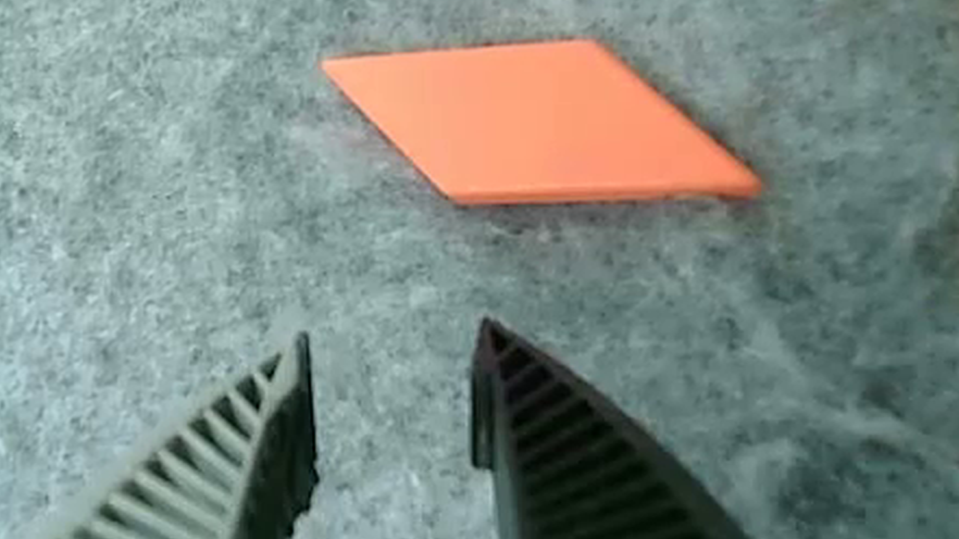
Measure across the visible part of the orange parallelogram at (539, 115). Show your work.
True size ≈ 2.5 cm
Endpoints: (537, 43), (543, 203)
Size in the image = √((543 - 537)² + (203 - 43)²) = 160 px
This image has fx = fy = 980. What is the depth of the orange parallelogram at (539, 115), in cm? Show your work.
Depth = focal length × true size / size in the image = 980 × 2.5 / 160 = 15.3 cm
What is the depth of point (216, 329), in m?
0.17
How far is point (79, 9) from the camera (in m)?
0.19
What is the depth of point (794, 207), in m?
0.14
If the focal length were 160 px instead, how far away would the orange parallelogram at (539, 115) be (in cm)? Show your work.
Depth = focal length × true size / size in the image = 160 × 2.5 / 160 = 2.5 cm
